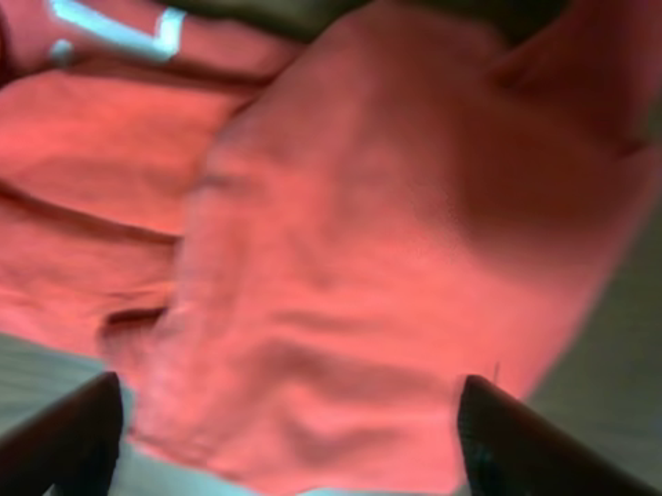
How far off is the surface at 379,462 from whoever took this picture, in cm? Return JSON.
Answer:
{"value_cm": 20.3}
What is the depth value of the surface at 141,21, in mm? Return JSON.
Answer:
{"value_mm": 156}
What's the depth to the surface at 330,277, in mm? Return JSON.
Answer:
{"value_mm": 176}
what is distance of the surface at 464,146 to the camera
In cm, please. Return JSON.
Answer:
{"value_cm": 16.0}
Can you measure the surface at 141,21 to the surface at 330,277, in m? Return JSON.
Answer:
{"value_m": 0.118}
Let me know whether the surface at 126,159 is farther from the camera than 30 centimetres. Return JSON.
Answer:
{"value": false}
